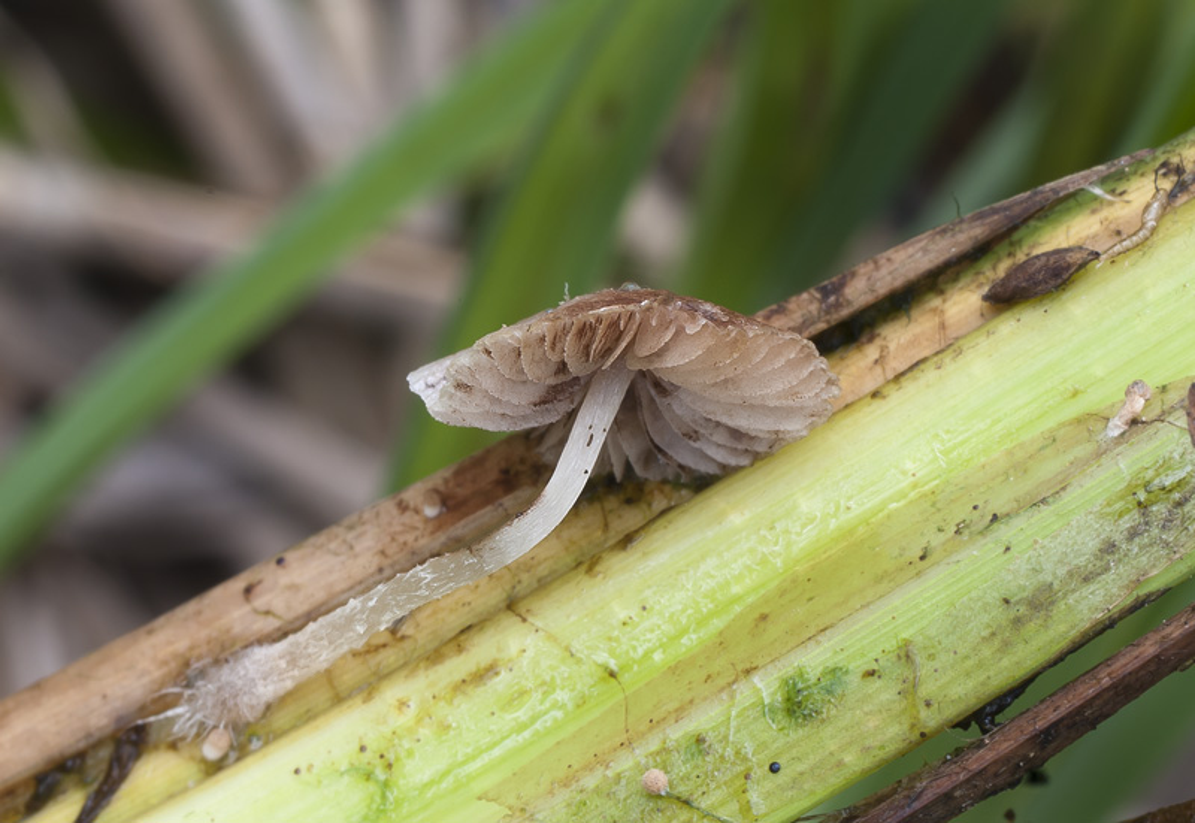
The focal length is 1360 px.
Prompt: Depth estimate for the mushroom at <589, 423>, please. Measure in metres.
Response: 0.036 metres

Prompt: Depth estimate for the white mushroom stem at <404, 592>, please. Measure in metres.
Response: 0.038 metres

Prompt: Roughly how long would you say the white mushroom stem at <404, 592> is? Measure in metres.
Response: 0.016 metres

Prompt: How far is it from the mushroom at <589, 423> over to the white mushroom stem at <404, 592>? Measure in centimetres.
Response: 0.7 centimetres

